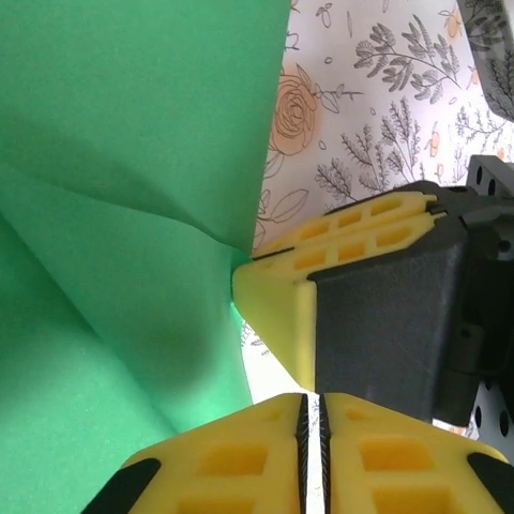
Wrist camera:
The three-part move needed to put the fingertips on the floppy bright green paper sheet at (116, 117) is 46 mm to the left, 59 mm up and 32 mm forward.
